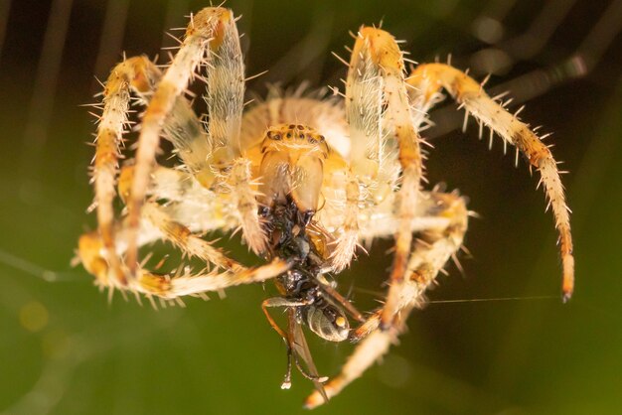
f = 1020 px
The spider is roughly 18 millimetres across.
